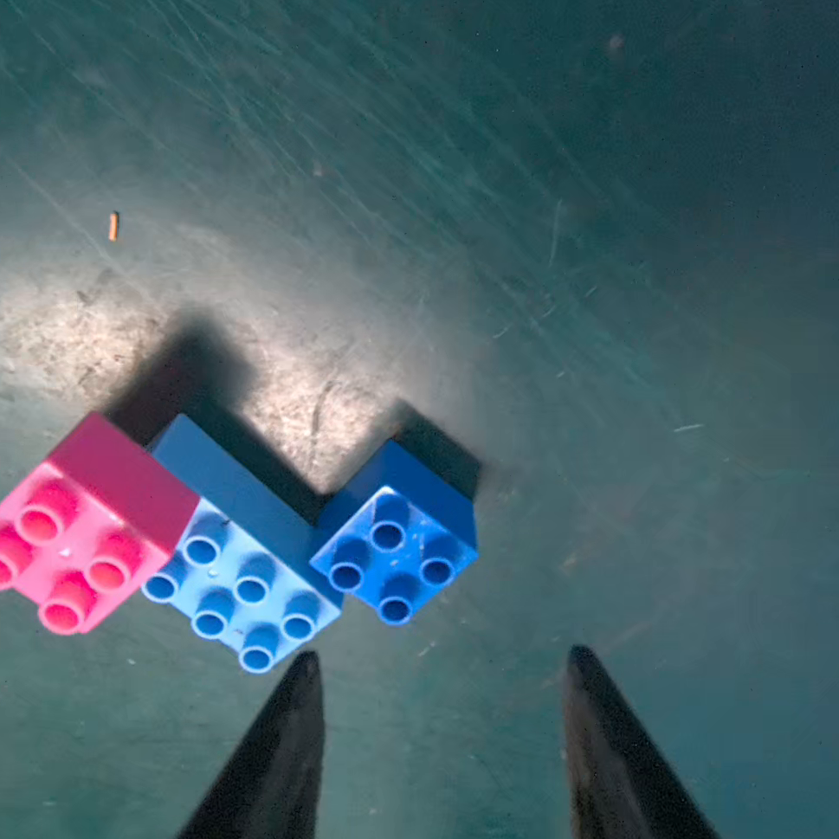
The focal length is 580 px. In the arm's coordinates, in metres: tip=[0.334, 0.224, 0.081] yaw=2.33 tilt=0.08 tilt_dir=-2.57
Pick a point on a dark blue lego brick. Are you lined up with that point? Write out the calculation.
Dark blue lego brick: pixel (398, 525)
Going straight down, the gripper lands at: (443, 504)
Offset right in the picture ≈ -0.011 m
Offset up in the picture ≈ -0.002 m
Picture right, in the arm's axes = (cos(yaw), sin(yaw)) = (cos(2.33), sin(2.33)) = (-0.688, 0.725)
Picture up, in the arm's axes = (-sin(yaw), cos(yaw)) = (-0.725, -0.688)
Move = offset right × picture right + offset up × picture up = -0.011 × (-0.688, 0.725) + (-0.002) × (-0.725, -0.688) = (0.009, -0.007) m
Goal = tip + move = (0.334, 0.224) + (0.009, -0.007) = (0.343, 0.217) m
Distance to move = √(0.009² + (-0.007)²) = 0.011 m
Lined up (within 0.02 m)? 0.011 < 0.02, so yes
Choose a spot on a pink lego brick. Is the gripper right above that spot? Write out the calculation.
Pink lego brick: pixel (87, 529)
Going straight down, the gripper lands at: (443, 504)
Offset right in the picture ≈ -0.075 m
Offset up in the picture ≈ 0.011 m (as if seen from straight overhead; perspective puts the point's pixel below the landing spot)
Picture right, in the arm's axes = (cos(yaw), sin(yaw)) = (cos(2.33), sin(2.33)) = (-0.688, 0.725)
Picture up, in the arm's axes = (-sin(yaw), cos(yaw)) = (-0.725, -0.688)
Move = offset right × picture right + offset up × picture up = -0.075 × (-0.688, 0.725) + 0.011 × (-0.725, -0.688) = (0.044, -0.062) m
Goal = tip + move = (0.334, 0.224) + (0.044, -0.062) = (0.378, 0.162) m
Distance to move = √(0.044² + (-0.062)²) = 0.076 m
Lined up (within 0.02 m)? 0.076 ≥ 0.02, so no
